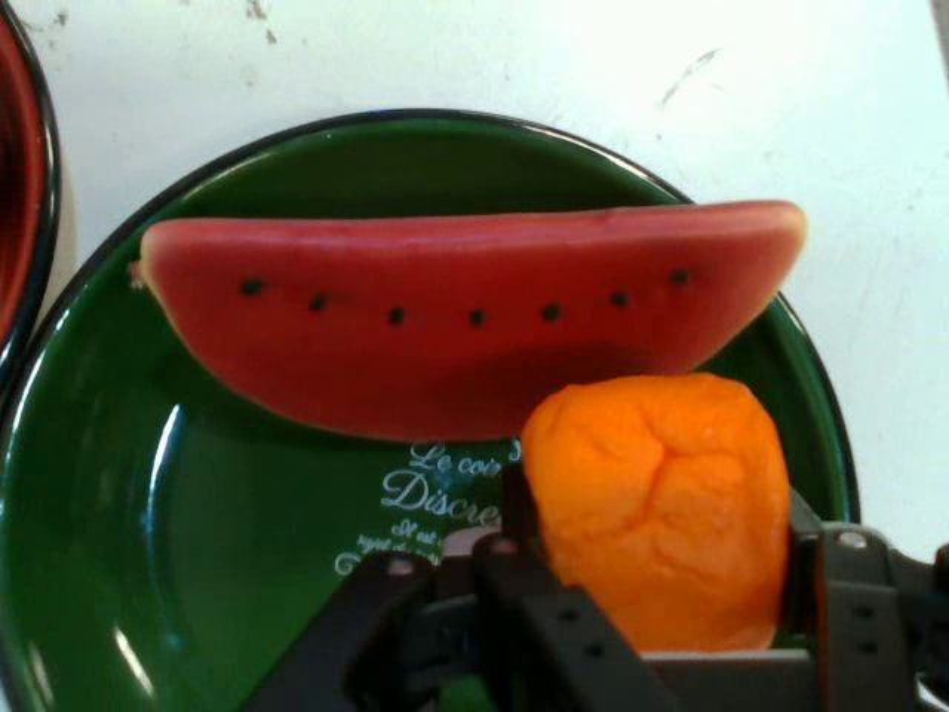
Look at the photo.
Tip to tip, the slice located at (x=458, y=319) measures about 14 cm.
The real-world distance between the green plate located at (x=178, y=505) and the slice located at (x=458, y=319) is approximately 10 cm.
